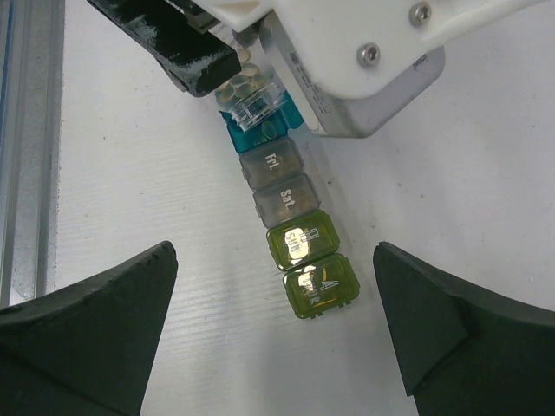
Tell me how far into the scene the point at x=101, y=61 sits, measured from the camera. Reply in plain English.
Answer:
The camera is 12 in from the point at x=101, y=61.
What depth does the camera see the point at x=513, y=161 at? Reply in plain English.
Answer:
Somewhere near 9 in.
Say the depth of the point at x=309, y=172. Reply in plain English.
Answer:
10 in or so.
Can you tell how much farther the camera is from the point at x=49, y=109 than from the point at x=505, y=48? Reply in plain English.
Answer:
Depth difference is 2 in.
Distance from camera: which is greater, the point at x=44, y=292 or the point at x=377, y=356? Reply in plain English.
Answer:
The point at x=44, y=292 is deeper.
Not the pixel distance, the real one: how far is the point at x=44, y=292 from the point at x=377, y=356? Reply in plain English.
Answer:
Estimated: 9 in.
